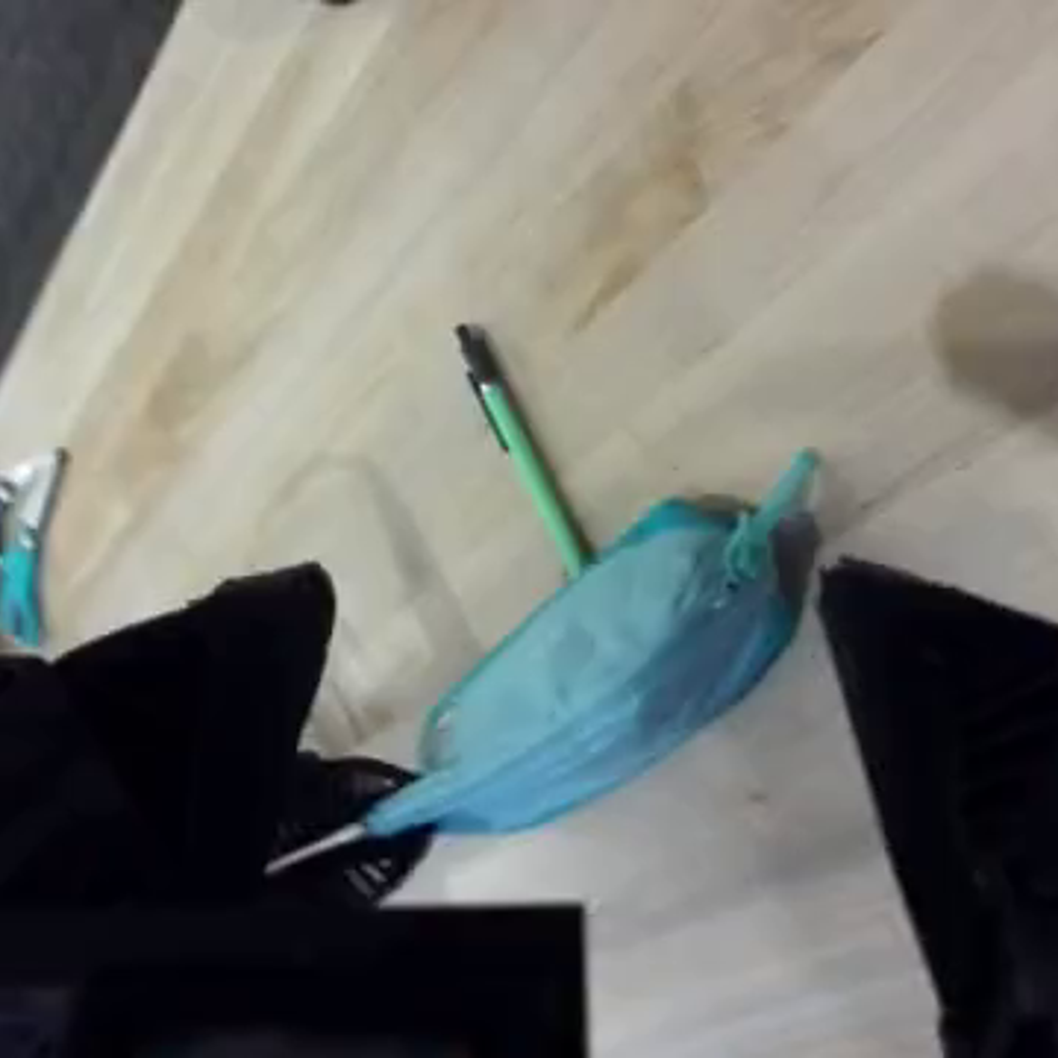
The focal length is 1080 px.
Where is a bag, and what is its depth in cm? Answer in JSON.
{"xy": [656, 636], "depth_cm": 37.9}
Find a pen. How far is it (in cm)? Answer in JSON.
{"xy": [480, 357], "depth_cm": 50.9}
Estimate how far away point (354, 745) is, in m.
0.64
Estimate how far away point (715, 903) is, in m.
0.49
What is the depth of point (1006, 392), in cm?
36.5
